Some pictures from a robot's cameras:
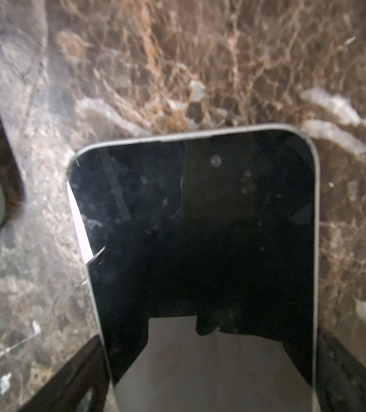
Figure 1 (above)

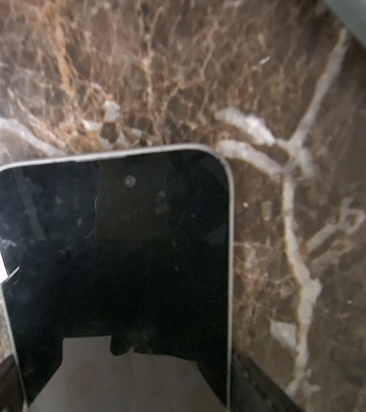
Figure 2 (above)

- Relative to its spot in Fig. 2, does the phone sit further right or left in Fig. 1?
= right
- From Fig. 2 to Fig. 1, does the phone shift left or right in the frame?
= right
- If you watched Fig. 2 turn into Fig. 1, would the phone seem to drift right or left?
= right
